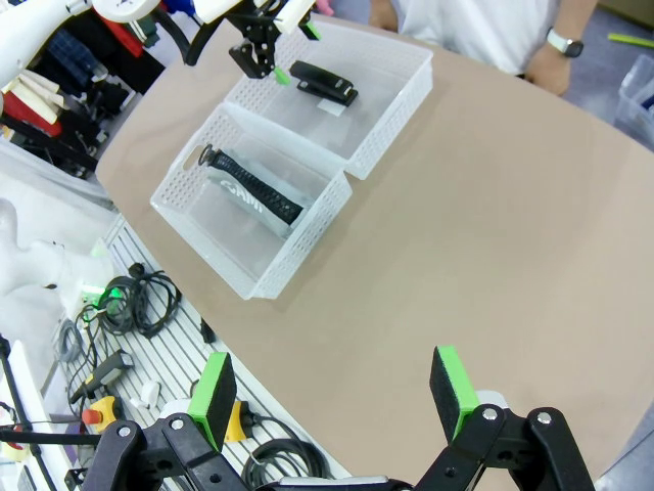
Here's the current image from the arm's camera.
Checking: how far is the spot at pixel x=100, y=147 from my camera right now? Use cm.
Roughly 262.3 cm.
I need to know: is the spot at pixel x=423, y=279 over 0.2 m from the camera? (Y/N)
Y
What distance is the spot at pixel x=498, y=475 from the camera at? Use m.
Depth: 0.353 m.
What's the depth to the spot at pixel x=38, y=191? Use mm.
The depth is 1434 mm.
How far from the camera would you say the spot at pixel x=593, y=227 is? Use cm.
About 38.6 cm.
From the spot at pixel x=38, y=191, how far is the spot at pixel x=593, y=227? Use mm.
2077 mm
